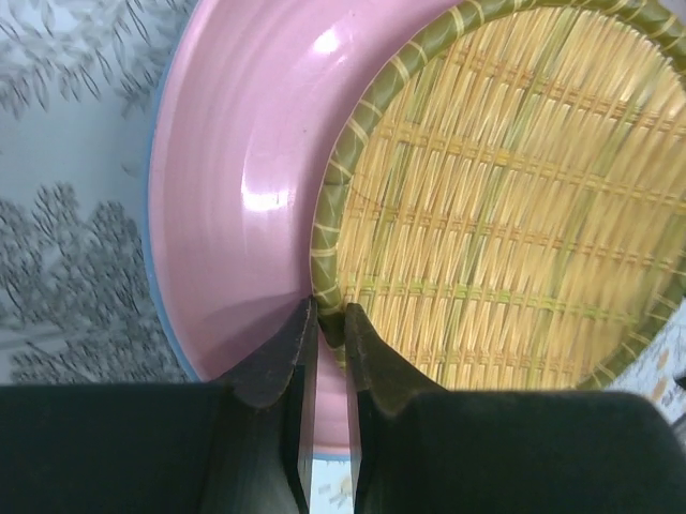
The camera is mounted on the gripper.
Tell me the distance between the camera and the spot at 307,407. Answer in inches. around 3.8 inches
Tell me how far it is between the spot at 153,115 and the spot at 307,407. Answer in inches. around 3.6 inches
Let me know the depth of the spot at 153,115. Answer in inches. around 4.7 inches
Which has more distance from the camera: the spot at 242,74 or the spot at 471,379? the spot at 471,379
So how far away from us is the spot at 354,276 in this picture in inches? around 5.8 inches
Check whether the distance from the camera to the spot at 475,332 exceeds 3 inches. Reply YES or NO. YES
